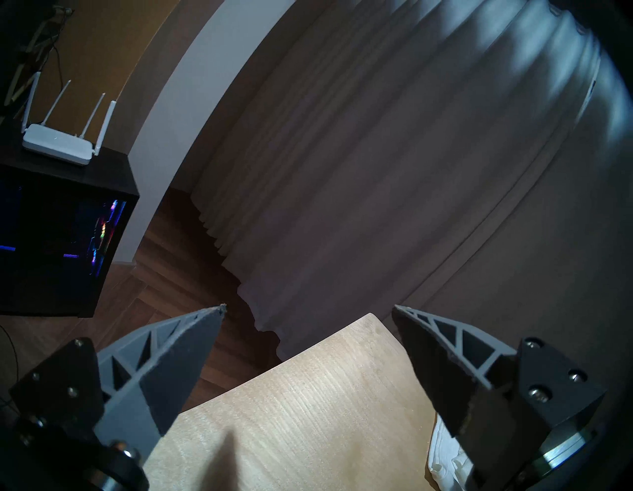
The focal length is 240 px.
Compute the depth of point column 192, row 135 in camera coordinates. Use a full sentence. The distance between the lens and point column 192, row 135 is 876 millimeters.
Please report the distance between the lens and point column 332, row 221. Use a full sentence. The camera's distance to point column 332, row 221 comes out to 1258 millimeters.
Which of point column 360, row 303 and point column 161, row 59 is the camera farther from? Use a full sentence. Between point column 161, row 59 and point column 360, row 303, the one that lies farther from the camera is point column 360, row 303.
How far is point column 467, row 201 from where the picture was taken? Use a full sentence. In camera coordinates, point column 467, row 201 has a depth of 964 millimeters.
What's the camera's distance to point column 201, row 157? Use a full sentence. The camera is separated from point column 201, row 157 by 1837 millimeters.
